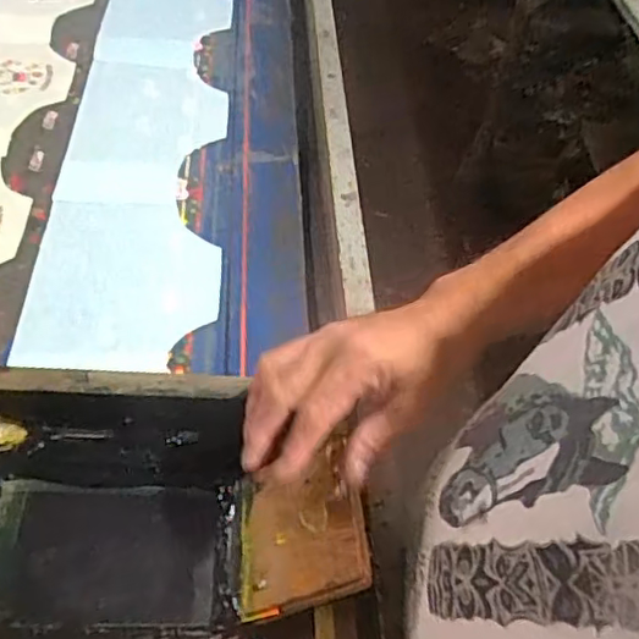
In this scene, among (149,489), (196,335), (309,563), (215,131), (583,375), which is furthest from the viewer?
(215,131)

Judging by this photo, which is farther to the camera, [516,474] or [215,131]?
[215,131]

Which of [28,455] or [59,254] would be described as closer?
[28,455]

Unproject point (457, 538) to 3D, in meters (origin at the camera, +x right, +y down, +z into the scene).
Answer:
(0.076, 0.121, 0.399)

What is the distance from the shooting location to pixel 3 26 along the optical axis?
0.925m

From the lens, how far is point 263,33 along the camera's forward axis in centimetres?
100.1

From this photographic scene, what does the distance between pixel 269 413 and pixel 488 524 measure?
0.153 meters

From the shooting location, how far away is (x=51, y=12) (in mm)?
978

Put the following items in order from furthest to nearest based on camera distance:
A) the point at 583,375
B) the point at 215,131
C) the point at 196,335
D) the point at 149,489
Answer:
1. the point at 215,131
2. the point at 196,335
3. the point at 149,489
4. the point at 583,375

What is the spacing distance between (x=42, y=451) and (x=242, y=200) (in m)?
0.339

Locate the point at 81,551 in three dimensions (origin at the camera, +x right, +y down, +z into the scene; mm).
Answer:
(-167, 162, 498)

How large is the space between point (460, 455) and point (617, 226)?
0.201 meters

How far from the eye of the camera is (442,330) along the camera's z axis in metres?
0.467

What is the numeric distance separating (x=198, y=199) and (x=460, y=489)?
1.478 feet

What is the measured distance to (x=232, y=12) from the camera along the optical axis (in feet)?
3.392

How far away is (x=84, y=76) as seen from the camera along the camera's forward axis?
89.7cm

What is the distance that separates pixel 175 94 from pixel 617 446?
711mm

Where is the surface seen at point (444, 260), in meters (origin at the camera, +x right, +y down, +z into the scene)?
(0.459, -0.216, 2.642)

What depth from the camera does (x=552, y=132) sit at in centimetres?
273.8

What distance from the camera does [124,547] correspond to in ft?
1.658

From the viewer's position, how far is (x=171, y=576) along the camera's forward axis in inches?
19.45

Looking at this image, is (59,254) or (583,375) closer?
(583,375)
